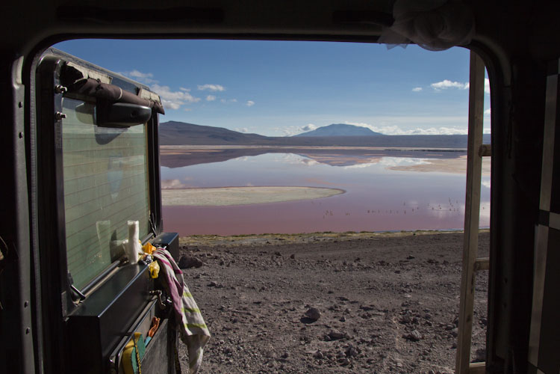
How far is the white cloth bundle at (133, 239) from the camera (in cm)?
241.4
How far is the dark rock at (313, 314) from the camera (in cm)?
421.5
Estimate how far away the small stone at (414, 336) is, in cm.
376.8
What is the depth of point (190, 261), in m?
5.875
